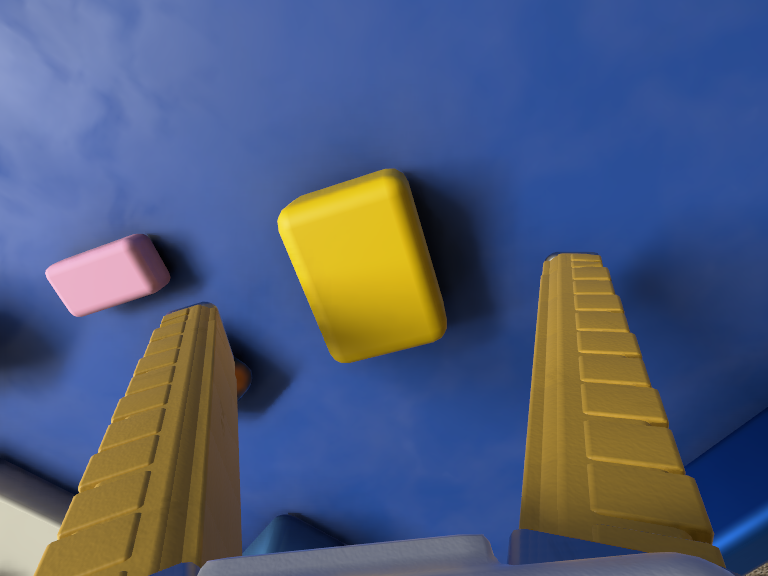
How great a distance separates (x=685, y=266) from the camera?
0.662 feet

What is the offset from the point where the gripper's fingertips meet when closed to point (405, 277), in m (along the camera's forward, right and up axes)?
(0.005, 0.010, 0.013)

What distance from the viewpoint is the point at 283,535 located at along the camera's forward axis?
26.1 centimetres

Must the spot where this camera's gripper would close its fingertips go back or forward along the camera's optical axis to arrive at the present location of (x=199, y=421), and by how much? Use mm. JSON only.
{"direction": "back", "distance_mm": 71}

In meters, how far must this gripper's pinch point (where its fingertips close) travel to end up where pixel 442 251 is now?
0.053

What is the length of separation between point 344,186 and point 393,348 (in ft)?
0.234

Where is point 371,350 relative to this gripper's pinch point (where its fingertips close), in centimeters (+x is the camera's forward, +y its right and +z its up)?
(1.9, -0.4, -1.9)

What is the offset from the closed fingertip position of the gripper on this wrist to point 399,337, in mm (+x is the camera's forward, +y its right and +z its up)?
(16, 8, -12)

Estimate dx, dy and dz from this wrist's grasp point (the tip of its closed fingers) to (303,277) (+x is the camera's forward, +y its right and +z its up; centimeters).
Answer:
(0.8, -3.2, 1.3)

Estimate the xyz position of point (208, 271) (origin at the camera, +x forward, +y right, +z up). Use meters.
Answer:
(0.215, -0.087, 0.008)

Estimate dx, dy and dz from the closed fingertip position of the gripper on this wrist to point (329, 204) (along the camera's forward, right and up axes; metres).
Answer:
(-0.003, -0.020, 0.041)

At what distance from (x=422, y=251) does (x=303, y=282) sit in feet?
0.166

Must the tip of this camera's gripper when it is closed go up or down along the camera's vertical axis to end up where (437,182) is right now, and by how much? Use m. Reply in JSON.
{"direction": "up", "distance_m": 0.056}

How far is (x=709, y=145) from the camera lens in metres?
0.181

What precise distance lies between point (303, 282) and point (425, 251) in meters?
0.052

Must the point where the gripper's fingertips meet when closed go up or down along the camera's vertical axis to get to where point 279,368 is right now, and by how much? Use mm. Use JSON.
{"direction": "down", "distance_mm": 35}

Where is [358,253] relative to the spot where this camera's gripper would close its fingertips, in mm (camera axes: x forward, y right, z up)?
(2, -9, 22)

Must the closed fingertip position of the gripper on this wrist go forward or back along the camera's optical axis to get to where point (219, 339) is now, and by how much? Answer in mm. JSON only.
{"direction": "back", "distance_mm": 23}

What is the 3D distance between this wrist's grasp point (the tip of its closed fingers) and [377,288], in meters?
0.011

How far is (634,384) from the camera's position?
0.271 feet
